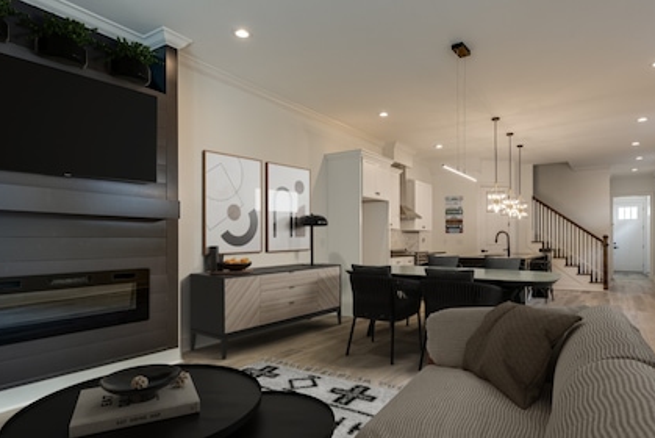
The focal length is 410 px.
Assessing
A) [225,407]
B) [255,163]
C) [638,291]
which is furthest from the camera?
[638,291]

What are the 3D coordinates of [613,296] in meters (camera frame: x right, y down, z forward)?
(5.24, 1.42, 7.03)

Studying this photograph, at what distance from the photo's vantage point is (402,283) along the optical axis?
391cm

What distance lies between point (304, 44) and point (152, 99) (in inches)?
55.3

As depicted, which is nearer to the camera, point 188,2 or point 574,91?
point 188,2

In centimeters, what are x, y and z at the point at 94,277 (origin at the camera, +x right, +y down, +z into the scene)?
(-178, 46, 324)

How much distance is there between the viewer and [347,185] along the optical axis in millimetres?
5725

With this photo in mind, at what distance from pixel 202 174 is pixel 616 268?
39.4ft

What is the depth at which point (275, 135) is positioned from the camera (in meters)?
5.18

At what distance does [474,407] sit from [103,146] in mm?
3192

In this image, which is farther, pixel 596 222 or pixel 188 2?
pixel 596 222

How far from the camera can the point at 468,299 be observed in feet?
10.5

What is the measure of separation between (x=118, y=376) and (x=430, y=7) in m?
3.15

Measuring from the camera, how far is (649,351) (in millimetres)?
1229

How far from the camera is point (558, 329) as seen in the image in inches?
66.2

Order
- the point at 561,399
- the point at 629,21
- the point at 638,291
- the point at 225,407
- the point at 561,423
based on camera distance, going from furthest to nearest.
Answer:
the point at 638,291 → the point at 629,21 → the point at 225,407 → the point at 561,399 → the point at 561,423

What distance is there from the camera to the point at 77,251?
316 cm

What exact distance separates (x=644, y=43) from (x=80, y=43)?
182 inches

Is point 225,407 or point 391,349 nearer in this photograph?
point 225,407

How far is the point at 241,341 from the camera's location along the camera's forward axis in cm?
440

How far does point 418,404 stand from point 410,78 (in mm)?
3744

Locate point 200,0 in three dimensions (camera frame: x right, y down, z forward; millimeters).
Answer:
(-928, -1611, 3230)

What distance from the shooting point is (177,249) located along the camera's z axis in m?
3.83
